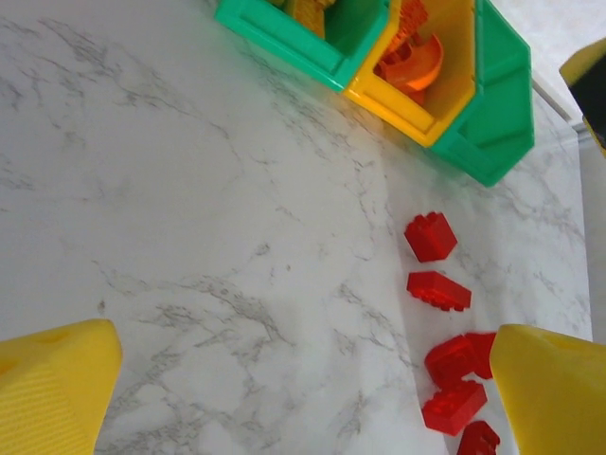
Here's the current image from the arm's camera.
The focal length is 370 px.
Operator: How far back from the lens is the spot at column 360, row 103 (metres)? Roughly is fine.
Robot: 0.34 m
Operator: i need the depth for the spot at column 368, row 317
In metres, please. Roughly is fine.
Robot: 0.34 m
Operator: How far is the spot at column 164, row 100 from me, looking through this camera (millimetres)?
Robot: 263 mm
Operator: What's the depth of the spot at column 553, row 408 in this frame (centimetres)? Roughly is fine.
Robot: 7 cm
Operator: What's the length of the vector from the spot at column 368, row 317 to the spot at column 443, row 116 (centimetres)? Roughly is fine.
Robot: 21 cm
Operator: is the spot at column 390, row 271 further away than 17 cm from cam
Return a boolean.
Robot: true
